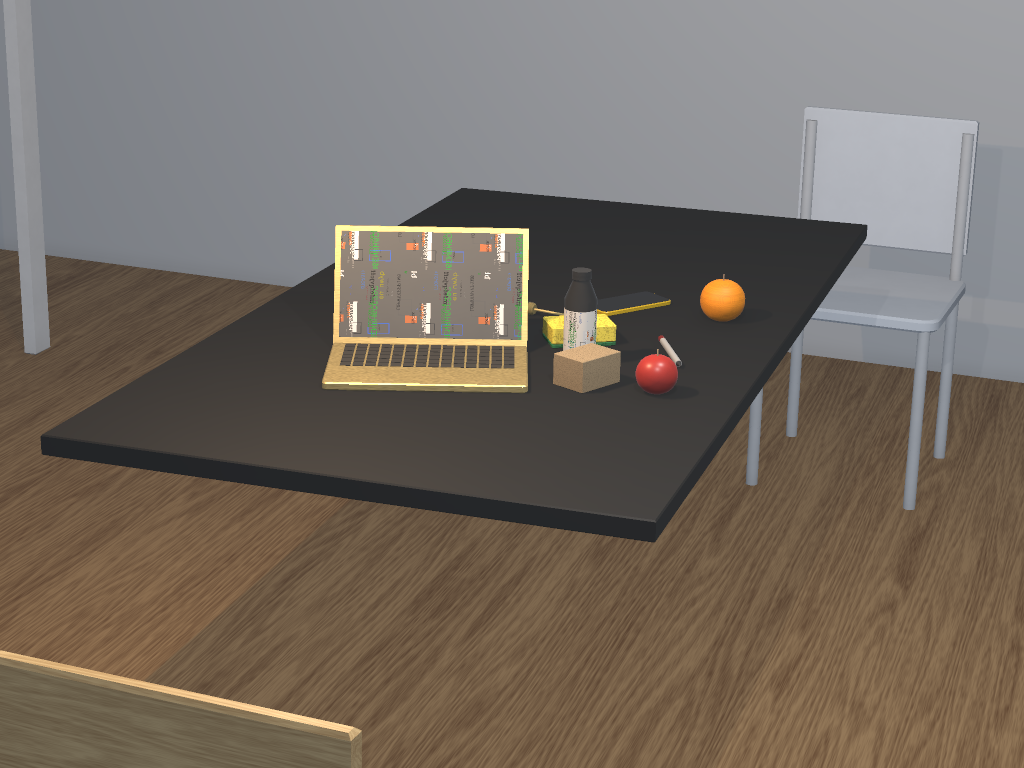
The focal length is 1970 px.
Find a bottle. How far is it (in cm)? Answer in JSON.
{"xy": [580, 311], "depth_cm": 299.2}
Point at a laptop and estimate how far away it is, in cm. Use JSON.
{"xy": [430, 309], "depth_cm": 308.4}
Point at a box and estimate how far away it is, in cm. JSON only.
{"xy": [586, 367], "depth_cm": 289.2}
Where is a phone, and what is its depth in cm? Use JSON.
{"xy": [630, 303], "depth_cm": 333.8}
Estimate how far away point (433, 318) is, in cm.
308.3
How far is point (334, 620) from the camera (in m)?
3.97
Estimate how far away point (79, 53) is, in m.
6.41
